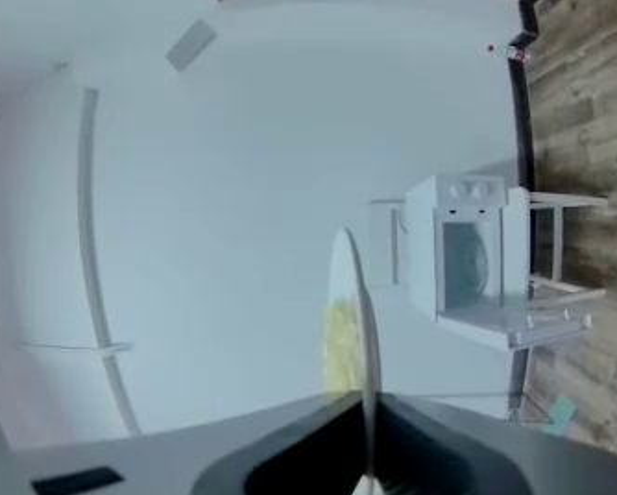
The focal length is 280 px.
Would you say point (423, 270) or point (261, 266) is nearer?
point (423, 270)

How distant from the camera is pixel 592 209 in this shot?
693 millimetres

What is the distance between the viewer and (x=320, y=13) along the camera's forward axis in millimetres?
944

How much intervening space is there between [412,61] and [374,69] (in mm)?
183

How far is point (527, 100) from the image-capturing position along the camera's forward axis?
99.3 cm

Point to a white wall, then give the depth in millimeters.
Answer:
[242, 144], 1106 millimeters

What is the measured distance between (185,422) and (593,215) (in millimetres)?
1988

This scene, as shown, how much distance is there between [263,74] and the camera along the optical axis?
1.078 metres

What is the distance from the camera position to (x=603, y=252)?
64.8cm

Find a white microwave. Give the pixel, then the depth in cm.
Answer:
(468,255), 88.5 cm

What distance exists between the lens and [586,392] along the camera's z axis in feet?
2.231

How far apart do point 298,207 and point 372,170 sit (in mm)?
330

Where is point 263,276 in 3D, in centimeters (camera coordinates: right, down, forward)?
(-18.3, 11.4, 114.1)

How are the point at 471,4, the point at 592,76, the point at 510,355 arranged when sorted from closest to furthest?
the point at 592,76
the point at 471,4
the point at 510,355

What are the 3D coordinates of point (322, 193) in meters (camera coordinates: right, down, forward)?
(0.051, -0.215, 1.097)

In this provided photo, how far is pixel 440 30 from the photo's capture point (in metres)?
0.944

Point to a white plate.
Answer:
(366, 327)

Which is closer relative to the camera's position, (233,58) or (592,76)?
(592,76)

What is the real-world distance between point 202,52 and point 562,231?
173.2 centimetres

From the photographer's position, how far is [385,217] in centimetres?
104.9
